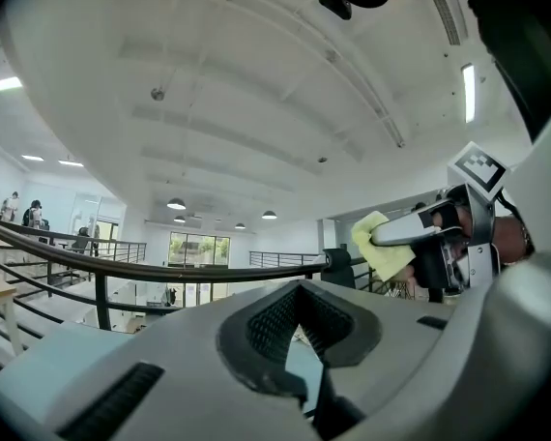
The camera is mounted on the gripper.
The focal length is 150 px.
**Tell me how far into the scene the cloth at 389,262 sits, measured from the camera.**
~168 mm

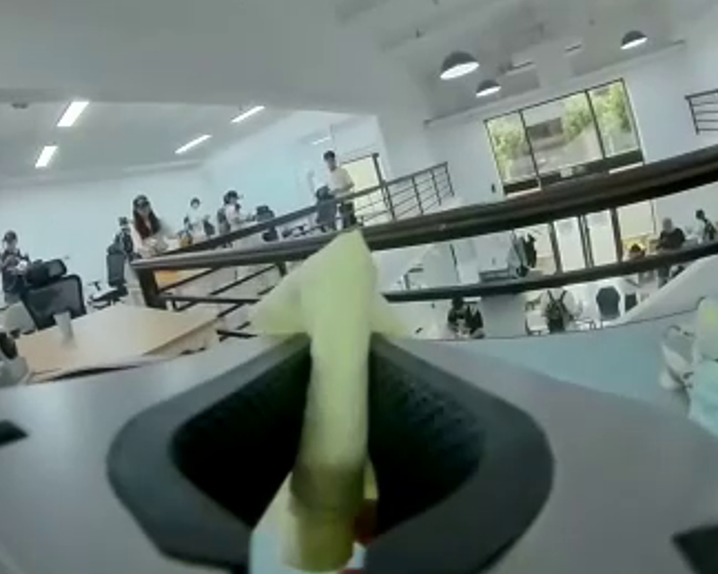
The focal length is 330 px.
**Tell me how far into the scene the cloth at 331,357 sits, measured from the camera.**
~98 mm

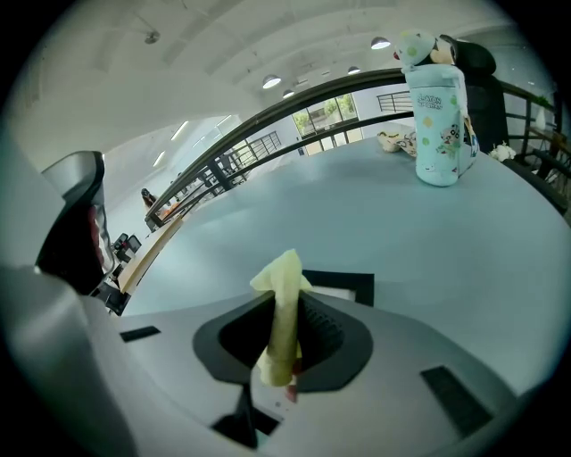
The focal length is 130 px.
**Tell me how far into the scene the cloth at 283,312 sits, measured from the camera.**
~85 mm

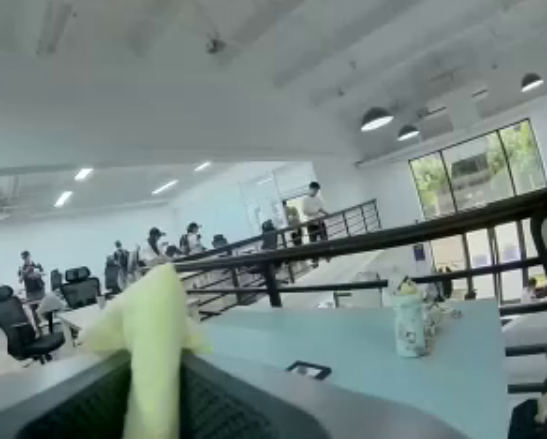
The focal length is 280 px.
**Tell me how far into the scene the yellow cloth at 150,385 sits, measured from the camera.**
~78 mm

